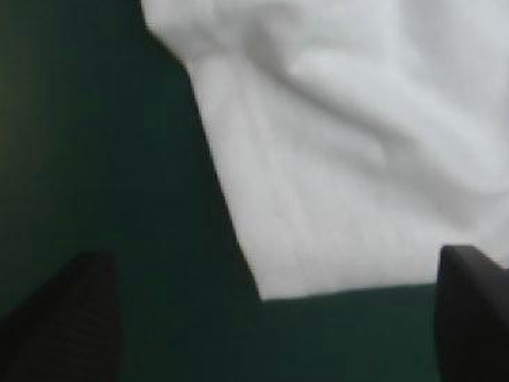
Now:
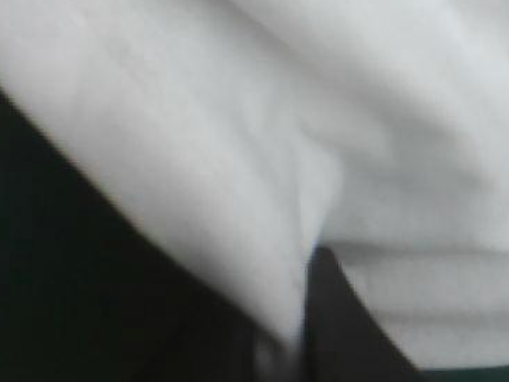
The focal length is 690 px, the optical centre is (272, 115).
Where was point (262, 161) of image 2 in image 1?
[308, 155]
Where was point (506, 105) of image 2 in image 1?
[430, 122]
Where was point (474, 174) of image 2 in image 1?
[415, 157]
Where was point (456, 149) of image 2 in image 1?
[404, 144]
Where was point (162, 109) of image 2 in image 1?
[260, 132]
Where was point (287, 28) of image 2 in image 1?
[316, 90]
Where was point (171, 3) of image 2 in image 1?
[261, 82]
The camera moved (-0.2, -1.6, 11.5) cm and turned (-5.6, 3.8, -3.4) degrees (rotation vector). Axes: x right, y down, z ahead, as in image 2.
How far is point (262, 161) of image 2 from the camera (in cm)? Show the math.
In image 1: (308, 155)
Lens distortion: small
With the camera's turn undone = (308, 155) rotated by (5.6, -3.8, 3.4) degrees = (262, 88)
Disparity in y = 88 - 161 = -73 px
Pixels from centre = 88 - 115 = -27 px
Depth = (focal length · move down - pixels from centre · move ahead) / disparity = (690 · (-1.6) - (-27) · 11.5) / (-73) = (-1104 - (-310.5)) / (-73) = -793.5 / (-73) = 10.9 cm
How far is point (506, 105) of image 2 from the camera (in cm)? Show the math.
In image 1: (430, 122)
Lens distortion: small
With the camera's turn undone = (430, 122) rotated by (5.6, -3.8, 3.4) degrees = (384, 63)
Disparity in x = 384 - 506 = -122 px
Pixels from centre = 384 - 272 = 112 px
Depth = (focal length · move right - pixels from centre · move ahead) / disparity = (690 · (-0.2) - 112 · 11.5) / (-122) = (-138 - 1288) / (-122) = -1426 / (-122) = 11.7 cm
